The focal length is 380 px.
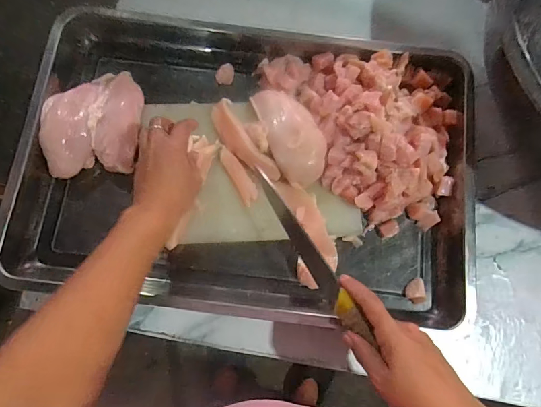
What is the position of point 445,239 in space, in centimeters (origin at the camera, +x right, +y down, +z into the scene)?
(23.2, 4.8, 50.5)

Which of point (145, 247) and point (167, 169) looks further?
point (167, 169)

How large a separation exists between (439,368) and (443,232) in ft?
0.73

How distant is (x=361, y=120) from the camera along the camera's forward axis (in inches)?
18.91

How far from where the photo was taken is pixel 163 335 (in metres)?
0.48

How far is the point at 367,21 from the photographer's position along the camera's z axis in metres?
0.59

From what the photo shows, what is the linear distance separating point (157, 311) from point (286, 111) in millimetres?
309

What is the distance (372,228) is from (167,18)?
435 millimetres

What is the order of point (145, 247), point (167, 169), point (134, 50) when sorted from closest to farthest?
point (145, 247) → point (167, 169) → point (134, 50)

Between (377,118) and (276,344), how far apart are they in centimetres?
31.9

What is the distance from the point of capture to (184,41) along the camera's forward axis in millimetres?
588

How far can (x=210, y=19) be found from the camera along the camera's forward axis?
588 millimetres

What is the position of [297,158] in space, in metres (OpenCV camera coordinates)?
(0.035, -0.059, 0.493)

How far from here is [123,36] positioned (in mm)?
566

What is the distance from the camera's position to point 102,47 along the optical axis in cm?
56.0

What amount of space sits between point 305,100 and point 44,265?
16.34 inches

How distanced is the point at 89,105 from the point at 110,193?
12.4 centimetres

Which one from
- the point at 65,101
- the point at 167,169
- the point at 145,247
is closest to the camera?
the point at 145,247

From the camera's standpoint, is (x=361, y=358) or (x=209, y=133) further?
(x=209, y=133)

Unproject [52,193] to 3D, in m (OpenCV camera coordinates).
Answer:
(-0.296, -0.013, 0.515)

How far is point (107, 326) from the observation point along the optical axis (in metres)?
0.31

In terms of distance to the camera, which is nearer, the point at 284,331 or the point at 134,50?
the point at 284,331

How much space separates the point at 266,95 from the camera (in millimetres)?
523
